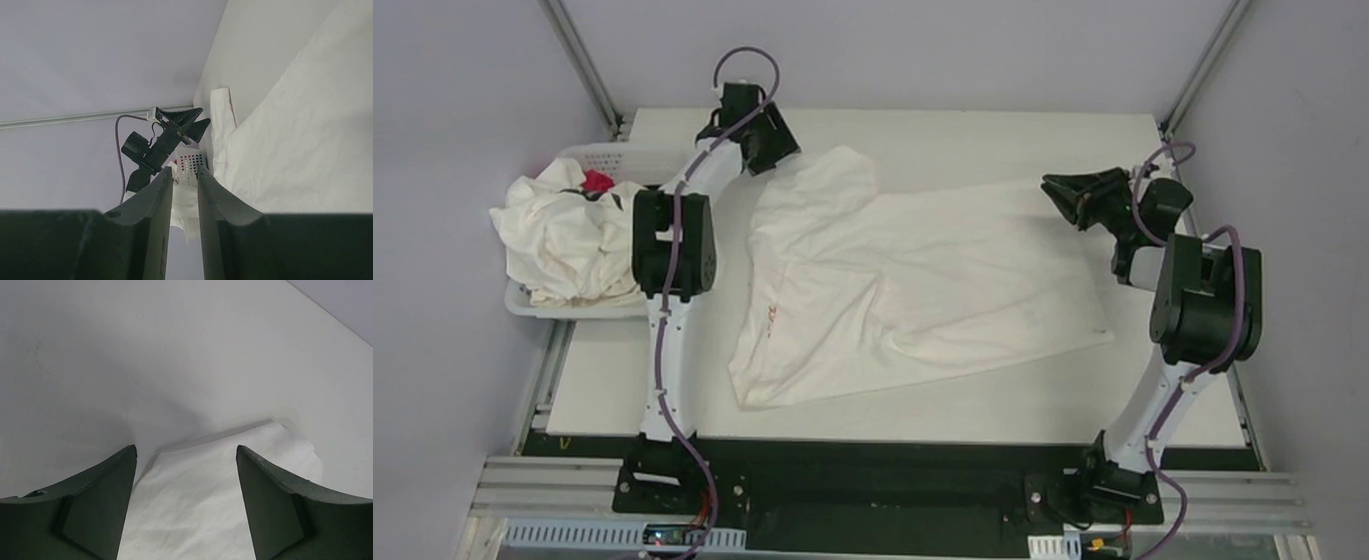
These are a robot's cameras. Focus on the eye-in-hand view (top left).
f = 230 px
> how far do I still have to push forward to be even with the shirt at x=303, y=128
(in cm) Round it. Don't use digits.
Eight centimetres
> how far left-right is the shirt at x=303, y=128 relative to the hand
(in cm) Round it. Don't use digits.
Twelve centimetres to the right
